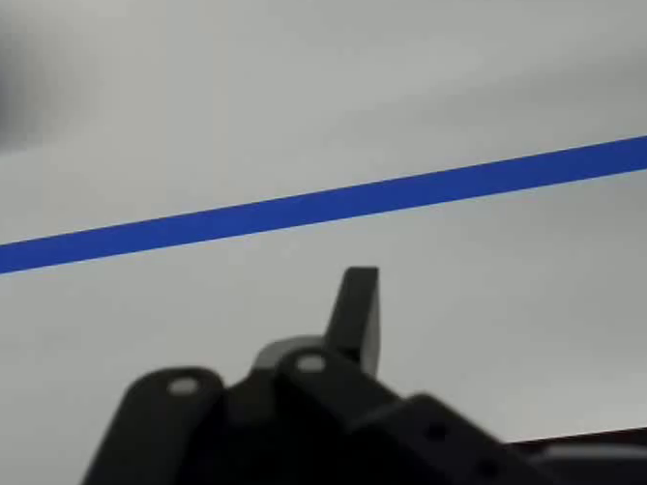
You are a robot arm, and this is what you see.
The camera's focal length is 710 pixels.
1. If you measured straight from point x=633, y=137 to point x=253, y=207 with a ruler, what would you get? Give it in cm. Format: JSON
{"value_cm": 26.1}
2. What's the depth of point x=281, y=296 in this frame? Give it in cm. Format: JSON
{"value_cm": 54.5}
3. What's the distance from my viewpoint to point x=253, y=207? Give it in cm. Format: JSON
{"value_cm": 50.9}
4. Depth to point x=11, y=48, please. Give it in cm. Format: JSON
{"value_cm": 47.8}
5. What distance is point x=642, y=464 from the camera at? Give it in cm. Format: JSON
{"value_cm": 9.1}
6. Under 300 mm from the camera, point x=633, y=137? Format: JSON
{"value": false}
